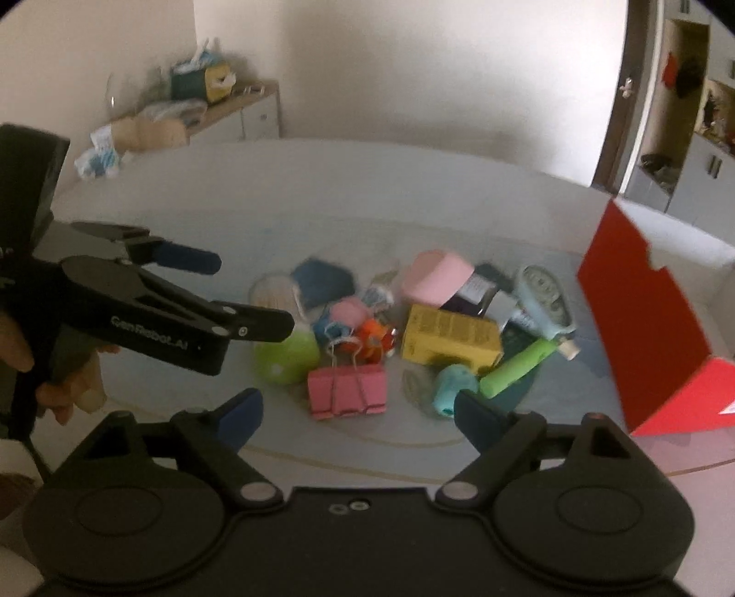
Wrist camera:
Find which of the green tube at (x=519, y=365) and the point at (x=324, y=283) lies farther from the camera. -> The point at (x=324, y=283), by depth.
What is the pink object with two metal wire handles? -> It is a binder clip.
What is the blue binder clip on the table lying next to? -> The binder clip is pink, not blue.
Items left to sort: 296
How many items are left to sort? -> There are 296 items left to sort.
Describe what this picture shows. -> A black gripper is seen over a pale table with a pile of small colourful objects in the middle, a red box on the right, and another hand-held gripper on the left.
